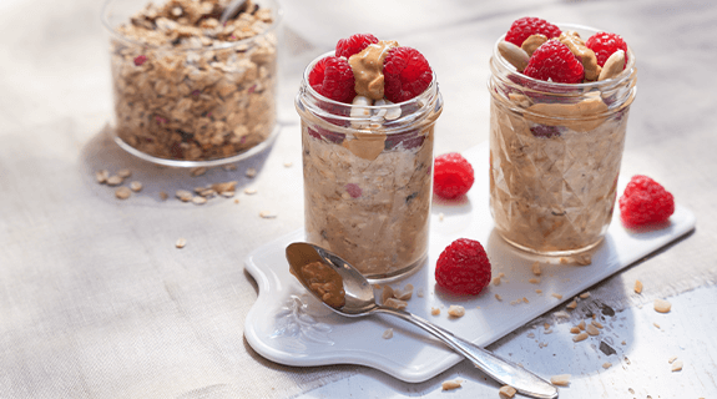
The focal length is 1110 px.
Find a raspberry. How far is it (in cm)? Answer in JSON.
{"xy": [530, 29], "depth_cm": 54.8}
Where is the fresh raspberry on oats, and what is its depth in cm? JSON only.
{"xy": [555, 64], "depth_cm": 51.8}
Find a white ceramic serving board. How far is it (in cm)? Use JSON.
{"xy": [484, 313], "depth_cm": 54.0}
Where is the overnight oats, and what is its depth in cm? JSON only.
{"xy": [368, 155], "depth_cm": 51.8}
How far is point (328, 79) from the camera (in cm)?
51.1
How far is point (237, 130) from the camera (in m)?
0.67
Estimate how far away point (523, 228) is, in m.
0.57
